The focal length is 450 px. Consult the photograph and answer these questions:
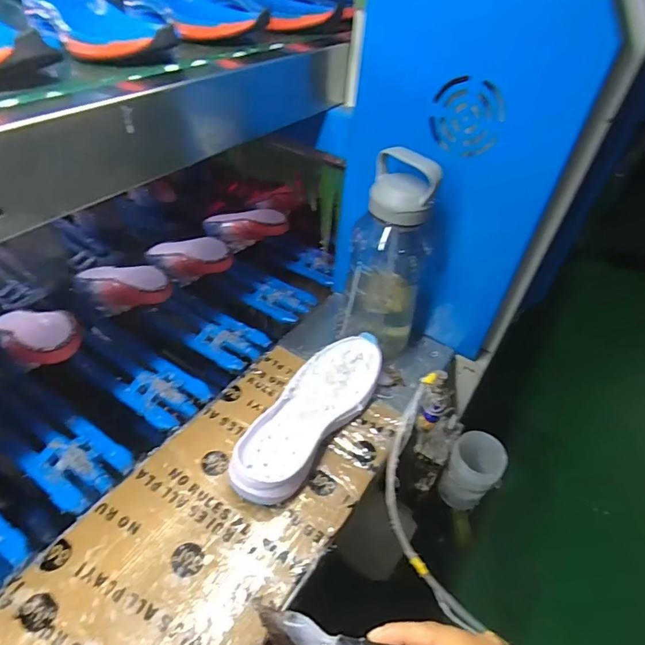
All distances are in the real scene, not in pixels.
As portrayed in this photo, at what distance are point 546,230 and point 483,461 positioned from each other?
14.07 inches

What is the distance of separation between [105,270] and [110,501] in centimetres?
40.7

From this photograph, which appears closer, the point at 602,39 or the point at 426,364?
the point at 602,39

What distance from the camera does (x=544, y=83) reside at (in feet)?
1.591

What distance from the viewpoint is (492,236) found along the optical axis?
60.7cm

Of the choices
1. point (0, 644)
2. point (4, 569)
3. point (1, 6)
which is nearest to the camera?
point (0, 644)

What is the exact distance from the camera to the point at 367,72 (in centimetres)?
58.3

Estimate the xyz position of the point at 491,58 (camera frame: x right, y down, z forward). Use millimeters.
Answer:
(193, -303, 511)

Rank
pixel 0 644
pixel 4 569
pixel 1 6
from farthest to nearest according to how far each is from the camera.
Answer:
1. pixel 1 6
2. pixel 4 569
3. pixel 0 644

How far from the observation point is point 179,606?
442 mm

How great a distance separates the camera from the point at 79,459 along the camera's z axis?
0.572 metres

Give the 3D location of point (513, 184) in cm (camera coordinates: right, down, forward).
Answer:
(24.0, -17.4, 56.0)

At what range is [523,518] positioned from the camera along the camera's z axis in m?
1.932

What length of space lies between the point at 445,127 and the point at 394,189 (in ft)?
0.350

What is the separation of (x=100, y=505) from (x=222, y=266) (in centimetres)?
41.3

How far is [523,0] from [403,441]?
48.5 centimetres

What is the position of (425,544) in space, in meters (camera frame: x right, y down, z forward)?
(0.296, 0.640, 1.288)

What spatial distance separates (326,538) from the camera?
0.498m

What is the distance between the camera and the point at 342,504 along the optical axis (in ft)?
1.729

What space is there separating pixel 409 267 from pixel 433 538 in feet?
3.103

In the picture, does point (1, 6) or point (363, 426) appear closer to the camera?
point (363, 426)

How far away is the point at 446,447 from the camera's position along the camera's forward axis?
27.17 inches

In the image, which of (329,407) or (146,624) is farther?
(329,407)
